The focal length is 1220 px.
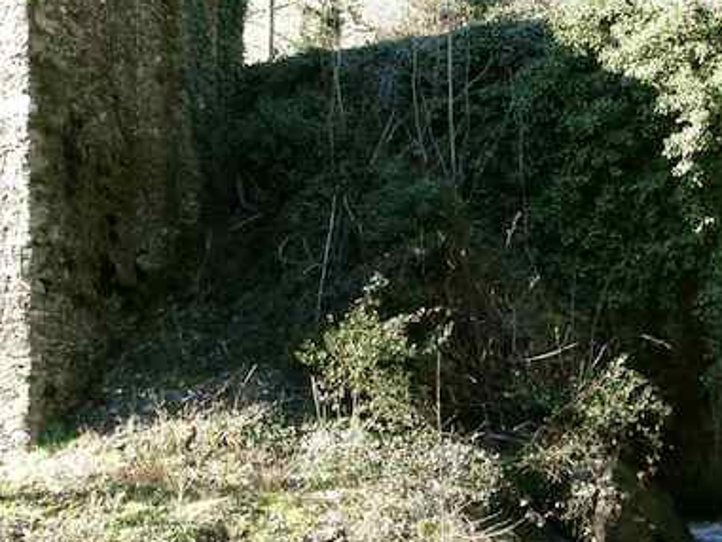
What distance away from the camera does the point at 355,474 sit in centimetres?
961

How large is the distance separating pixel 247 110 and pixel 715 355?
6.30m

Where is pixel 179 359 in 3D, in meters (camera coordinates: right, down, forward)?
(-1.79, 0.87, 11.88)

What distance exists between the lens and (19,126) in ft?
36.3

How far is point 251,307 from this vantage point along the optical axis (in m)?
12.5

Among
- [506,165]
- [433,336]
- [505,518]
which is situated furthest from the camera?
[506,165]

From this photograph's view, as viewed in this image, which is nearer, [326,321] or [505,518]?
[505,518]

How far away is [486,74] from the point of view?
13614 millimetres

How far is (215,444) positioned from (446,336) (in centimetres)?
218

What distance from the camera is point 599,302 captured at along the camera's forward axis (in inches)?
468

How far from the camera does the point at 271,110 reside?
1414 centimetres

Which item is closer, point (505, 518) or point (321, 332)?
point (505, 518)

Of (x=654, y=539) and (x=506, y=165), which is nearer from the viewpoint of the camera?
(x=654, y=539)

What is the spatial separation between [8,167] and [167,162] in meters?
2.70

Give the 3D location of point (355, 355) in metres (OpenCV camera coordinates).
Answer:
(-0.06, 0.71, 10.36)

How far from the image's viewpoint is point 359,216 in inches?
492

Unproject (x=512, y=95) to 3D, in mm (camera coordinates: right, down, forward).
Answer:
(1592, -1860, 13076)

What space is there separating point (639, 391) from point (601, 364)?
418 millimetres

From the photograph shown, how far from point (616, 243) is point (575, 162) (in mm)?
959

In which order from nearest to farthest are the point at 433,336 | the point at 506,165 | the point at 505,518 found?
the point at 505,518, the point at 433,336, the point at 506,165

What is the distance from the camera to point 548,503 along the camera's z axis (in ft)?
31.4

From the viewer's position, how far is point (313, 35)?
24.0m

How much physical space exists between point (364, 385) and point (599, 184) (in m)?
3.51
